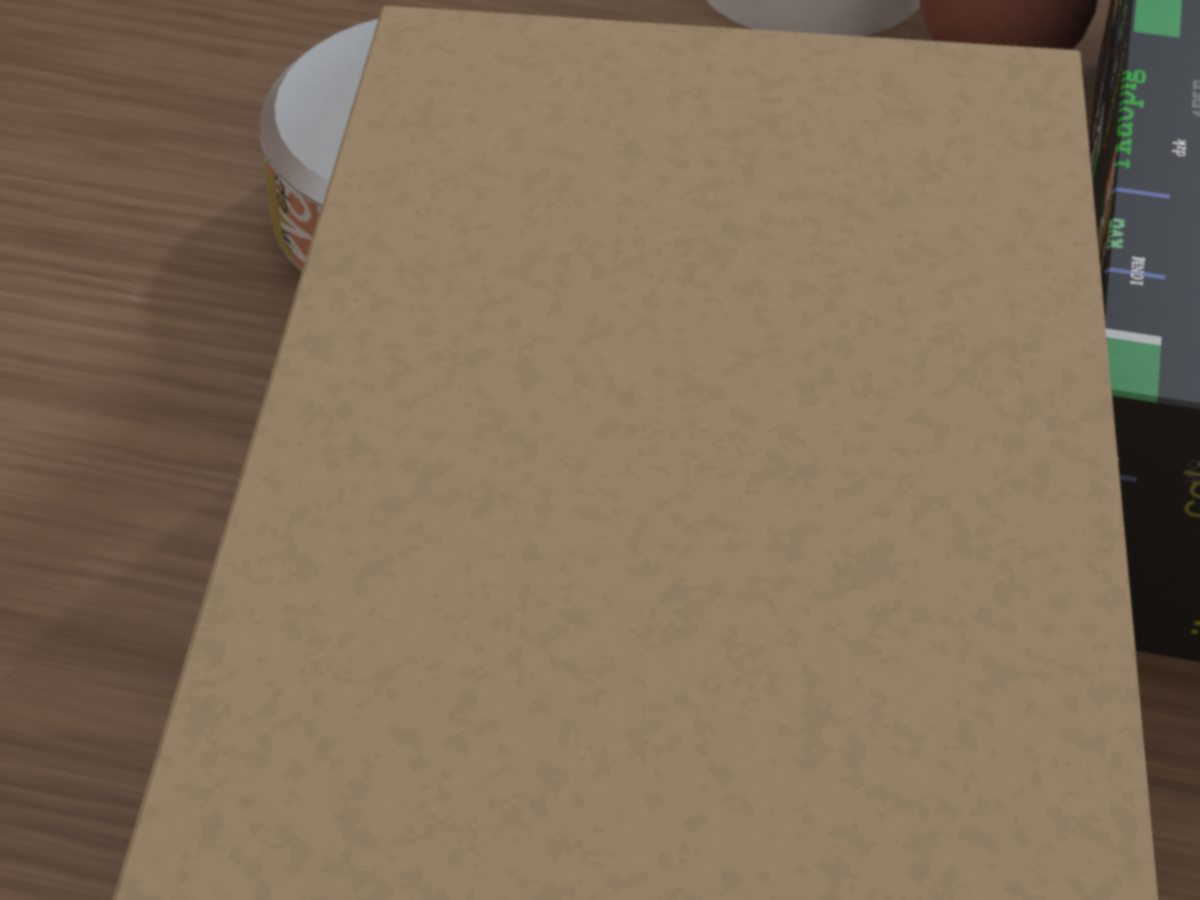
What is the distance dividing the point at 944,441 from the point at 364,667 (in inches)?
4.11

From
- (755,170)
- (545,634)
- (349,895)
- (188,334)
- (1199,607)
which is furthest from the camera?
(188,334)

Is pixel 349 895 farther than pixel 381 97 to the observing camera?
No

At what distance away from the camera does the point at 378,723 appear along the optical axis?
0.320m

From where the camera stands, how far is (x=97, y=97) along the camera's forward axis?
589 millimetres

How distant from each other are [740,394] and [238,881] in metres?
0.122

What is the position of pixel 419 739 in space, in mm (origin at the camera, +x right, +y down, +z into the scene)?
(-26, 42, 318)

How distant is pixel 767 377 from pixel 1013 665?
0.071m

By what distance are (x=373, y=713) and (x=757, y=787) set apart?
0.188 ft

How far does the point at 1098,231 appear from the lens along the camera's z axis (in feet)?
1.557

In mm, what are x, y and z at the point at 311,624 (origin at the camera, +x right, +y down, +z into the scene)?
(-44, 27, 333)

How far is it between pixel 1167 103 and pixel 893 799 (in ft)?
0.713

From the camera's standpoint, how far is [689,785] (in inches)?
12.32

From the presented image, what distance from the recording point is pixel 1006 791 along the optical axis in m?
0.313

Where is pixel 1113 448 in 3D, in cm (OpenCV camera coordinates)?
(8.5, 0.0, 36.2)

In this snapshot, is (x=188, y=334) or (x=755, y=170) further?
(x=188, y=334)

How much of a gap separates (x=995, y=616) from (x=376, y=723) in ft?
0.314

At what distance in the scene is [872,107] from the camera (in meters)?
0.427

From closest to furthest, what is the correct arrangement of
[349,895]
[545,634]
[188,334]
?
1. [349,895]
2. [545,634]
3. [188,334]

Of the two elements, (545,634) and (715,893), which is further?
(545,634)

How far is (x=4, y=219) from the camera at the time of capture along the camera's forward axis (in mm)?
552

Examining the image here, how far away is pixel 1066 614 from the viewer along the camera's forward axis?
33.6 cm

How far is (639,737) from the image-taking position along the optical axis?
31.9 cm
